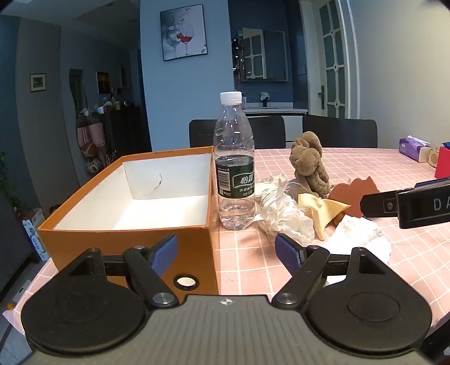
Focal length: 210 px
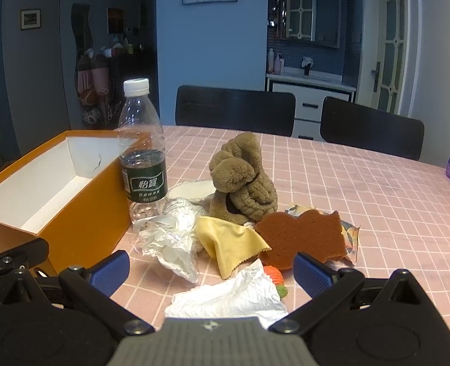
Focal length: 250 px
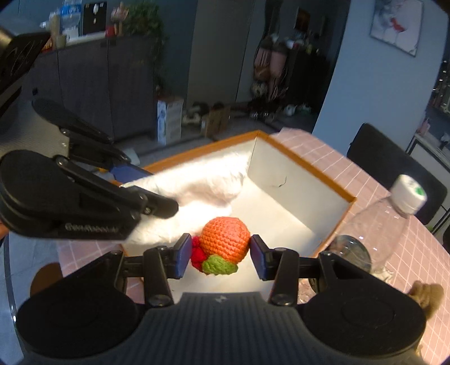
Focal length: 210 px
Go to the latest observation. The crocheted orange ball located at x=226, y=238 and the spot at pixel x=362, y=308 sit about 102 millimeters from each other.
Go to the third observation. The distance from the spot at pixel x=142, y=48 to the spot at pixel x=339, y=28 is 3590 millimeters.
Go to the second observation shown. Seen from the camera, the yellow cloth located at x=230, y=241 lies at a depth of 321 millimeters.
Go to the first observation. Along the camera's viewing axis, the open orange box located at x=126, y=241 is 171 millimeters out.
